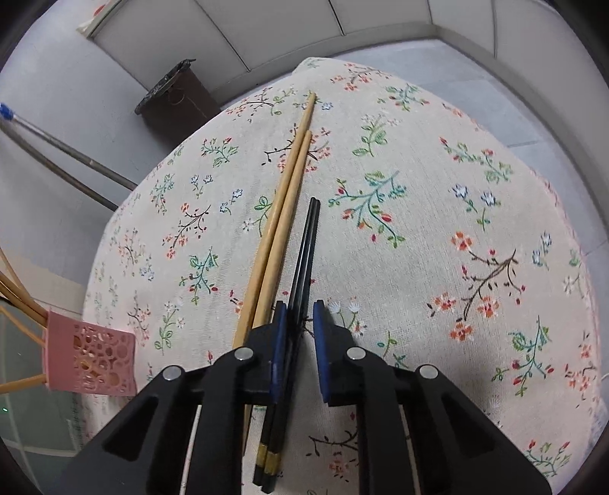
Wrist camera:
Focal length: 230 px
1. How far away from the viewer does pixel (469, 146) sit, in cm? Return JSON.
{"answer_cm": 11.3}
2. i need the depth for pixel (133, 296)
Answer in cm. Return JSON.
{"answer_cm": 19.4}
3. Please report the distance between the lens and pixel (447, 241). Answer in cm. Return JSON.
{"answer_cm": 10.1}
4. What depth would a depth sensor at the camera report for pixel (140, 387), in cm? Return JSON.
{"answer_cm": 16.0}
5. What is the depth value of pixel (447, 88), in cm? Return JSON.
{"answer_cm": 44.4}
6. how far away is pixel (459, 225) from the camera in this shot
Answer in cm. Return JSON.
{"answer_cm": 10.1}
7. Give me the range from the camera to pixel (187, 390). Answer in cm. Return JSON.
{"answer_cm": 6.4}
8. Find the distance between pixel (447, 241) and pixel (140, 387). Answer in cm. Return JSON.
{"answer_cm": 27.4}
